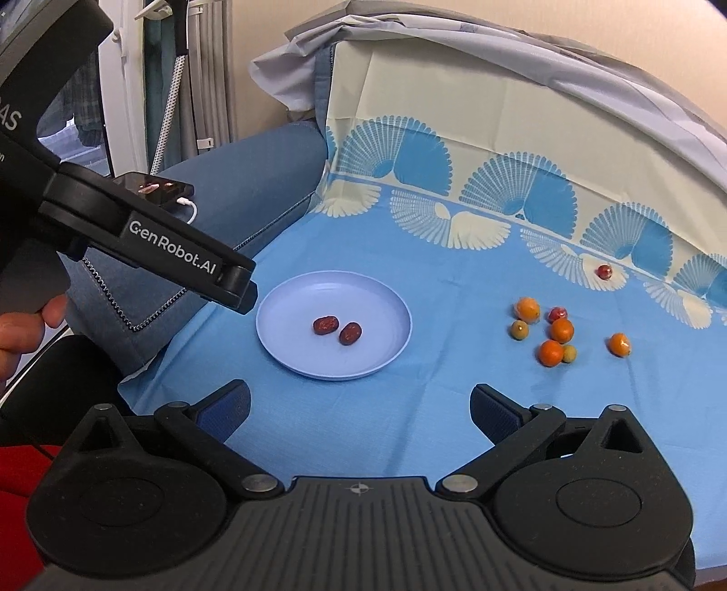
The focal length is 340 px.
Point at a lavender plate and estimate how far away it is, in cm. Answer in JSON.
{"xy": [386, 309], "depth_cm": 47.2}
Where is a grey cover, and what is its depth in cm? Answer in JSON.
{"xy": [568, 59], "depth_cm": 47.9}
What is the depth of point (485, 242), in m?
0.65
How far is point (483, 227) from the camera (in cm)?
68.5
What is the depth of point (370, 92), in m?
0.67
